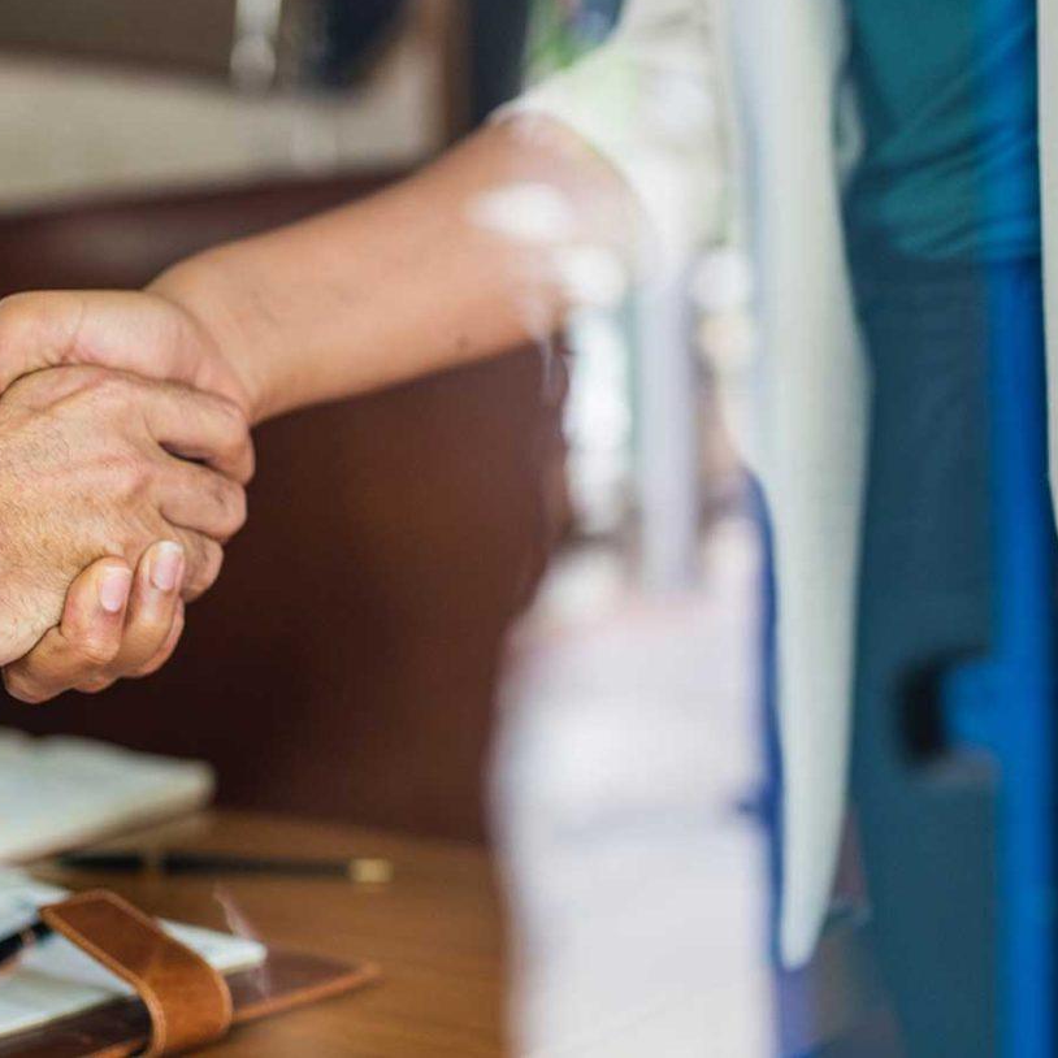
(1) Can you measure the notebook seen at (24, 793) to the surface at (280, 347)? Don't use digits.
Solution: twenty-six centimetres
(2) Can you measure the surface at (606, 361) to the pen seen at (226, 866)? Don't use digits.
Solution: twenty-five centimetres
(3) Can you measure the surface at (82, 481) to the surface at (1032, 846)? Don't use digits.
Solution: thirty-three centimetres
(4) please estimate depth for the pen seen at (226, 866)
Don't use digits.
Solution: one hundred centimetres
